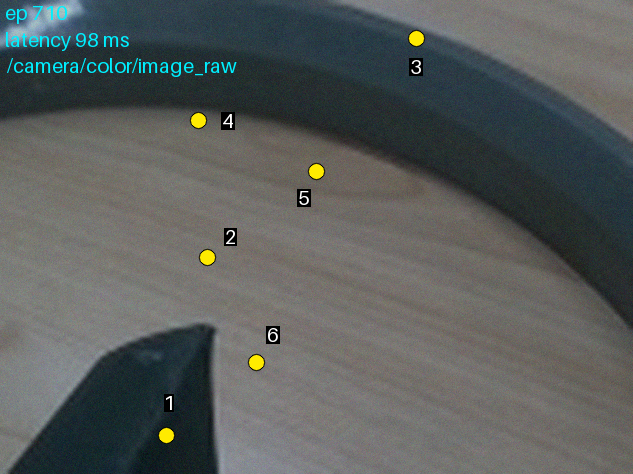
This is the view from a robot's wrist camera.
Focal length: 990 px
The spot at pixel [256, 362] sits 17 cm from the camera.
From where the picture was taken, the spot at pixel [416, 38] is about 19 cm away.
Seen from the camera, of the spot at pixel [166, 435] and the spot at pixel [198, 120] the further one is the spot at pixel [198, 120].
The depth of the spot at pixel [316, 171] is 19 cm.
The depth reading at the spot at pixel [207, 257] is 18 cm.
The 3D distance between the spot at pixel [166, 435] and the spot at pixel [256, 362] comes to 8 cm.
